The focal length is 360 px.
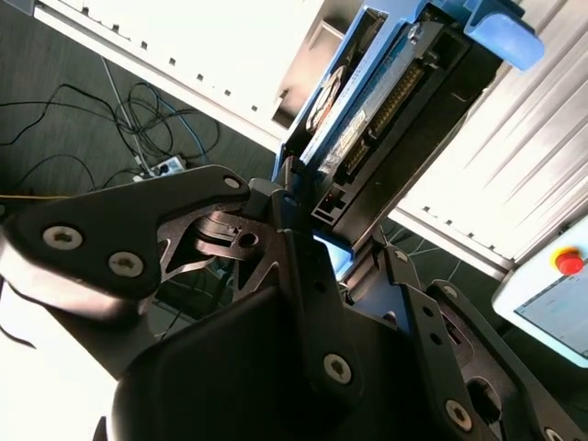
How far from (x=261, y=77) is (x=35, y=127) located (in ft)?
4.347

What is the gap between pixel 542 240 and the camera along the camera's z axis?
51.3 centimetres

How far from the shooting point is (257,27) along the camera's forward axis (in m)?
0.425

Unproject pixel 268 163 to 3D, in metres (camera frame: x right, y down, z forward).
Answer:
(-0.089, -0.208, 1.358)

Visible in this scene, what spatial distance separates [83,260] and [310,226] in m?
0.062

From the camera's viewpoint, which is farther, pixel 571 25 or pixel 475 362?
pixel 571 25

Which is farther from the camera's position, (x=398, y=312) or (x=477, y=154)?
(x=477, y=154)

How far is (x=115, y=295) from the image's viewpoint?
0.063 metres

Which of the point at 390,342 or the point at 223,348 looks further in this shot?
the point at 390,342

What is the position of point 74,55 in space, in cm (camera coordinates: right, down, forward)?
(-74.4, -55.8, 123.0)

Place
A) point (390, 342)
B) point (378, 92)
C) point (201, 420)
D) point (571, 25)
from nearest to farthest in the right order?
point (201, 420) < point (390, 342) < point (378, 92) < point (571, 25)

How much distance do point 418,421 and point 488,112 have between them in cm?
46.0

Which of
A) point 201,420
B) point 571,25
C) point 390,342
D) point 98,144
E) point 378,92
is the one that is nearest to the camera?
point 201,420

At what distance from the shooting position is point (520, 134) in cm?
45.0

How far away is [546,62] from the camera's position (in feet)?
1.338

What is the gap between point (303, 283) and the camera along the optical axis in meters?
0.084

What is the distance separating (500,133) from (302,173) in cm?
40.6

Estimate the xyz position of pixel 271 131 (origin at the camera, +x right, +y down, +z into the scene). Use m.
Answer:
(-0.028, -0.117, 0.487)

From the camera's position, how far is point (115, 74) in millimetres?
1248

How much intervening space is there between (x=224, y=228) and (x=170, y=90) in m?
0.427

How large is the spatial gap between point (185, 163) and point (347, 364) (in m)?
1.397

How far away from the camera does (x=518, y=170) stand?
472 mm

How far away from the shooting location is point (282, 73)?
44.7 cm
